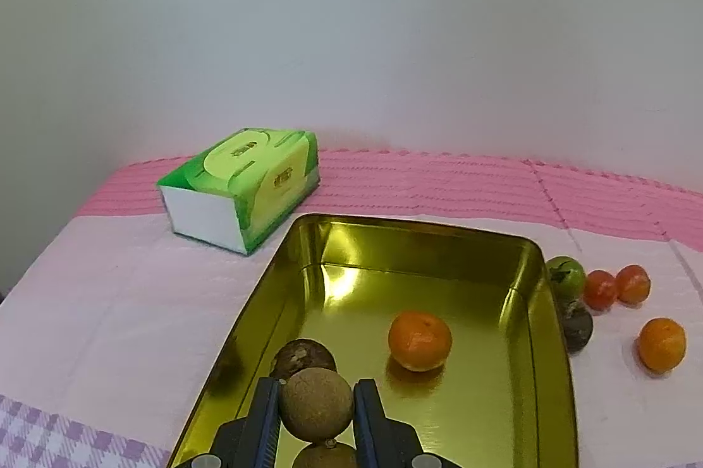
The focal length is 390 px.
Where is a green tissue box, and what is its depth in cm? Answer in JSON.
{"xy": [239, 187], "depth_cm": 29.3}
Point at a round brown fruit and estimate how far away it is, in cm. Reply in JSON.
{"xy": [316, 403], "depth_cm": 10.6}
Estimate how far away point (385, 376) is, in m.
0.228
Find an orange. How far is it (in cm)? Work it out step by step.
Position in the image: (419, 339)
Edge pixels: (388, 336), (451, 349)
Span in pixels = √((451 − 388)² + (349 − 336)²) = 64 px
Real span ≈ 3.8 cm
Depth = focal length × real span ÷ span in pixels = 390 × 3.8 ÷ 64 = 23.2 cm
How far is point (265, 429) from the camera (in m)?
0.091
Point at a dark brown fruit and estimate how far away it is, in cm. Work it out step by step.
Position in the image: (297, 355)
Edge pixels: (273, 362), (330, 352)
Span in pixels = √((330 − 273)² + (362 − 352)²) = 58 px
Real span ≈ 3.2 cm
Depth = focal length × real span ÷ span in pixels = 390 × 3.2 ÷ 58 = 21.5 cm
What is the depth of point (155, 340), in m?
0.263
